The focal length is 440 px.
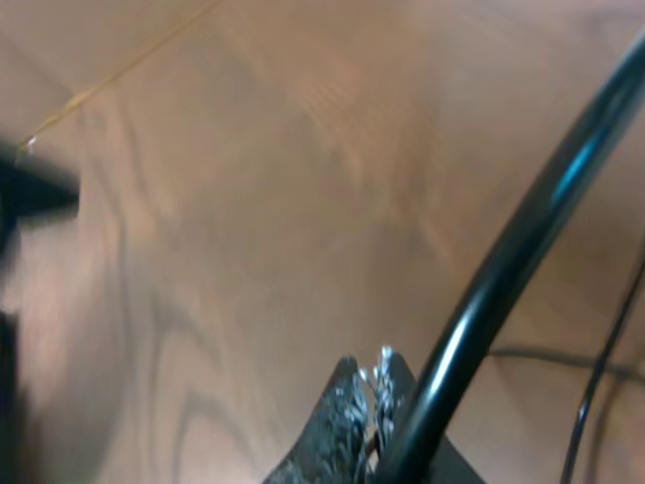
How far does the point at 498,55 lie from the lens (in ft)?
1.313

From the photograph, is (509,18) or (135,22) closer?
(509,18)

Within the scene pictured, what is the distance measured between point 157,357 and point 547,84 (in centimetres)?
40.4

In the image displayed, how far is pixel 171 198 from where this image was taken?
498 mm

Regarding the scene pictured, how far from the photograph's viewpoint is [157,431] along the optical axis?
13.80 inches

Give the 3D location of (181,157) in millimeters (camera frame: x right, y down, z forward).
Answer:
(-164, -98, 533)

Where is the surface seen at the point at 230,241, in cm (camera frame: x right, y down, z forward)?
(-8.5, -0.1, 42.5)

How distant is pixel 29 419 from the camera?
1.372 ft

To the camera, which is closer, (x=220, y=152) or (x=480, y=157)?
(x=480, y=157)

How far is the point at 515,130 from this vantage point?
13.75 inches

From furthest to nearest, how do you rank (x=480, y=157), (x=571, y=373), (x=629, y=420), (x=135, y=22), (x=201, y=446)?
(x=135, y=22), (x=480, y=157), (x=201, y=446), (x=571, y=373), (x=629, y=420)

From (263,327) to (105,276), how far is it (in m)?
0.215

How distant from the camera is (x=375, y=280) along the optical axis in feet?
1.099

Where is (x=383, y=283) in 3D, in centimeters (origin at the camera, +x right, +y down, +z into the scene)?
(4.6, 3.1, 33.0)

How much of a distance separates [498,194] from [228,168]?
0.931 feet

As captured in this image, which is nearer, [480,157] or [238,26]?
[480,157]

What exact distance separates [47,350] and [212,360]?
20.5 centimetres

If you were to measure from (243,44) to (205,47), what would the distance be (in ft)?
0.257

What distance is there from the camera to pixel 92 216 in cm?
54.7

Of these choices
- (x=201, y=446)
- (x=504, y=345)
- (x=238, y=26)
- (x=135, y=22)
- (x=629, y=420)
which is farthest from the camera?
(x=135, y=22)

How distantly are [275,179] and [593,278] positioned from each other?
0.957 ft

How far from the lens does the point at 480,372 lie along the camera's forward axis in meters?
0.268

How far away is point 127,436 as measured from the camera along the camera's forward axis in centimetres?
36.0
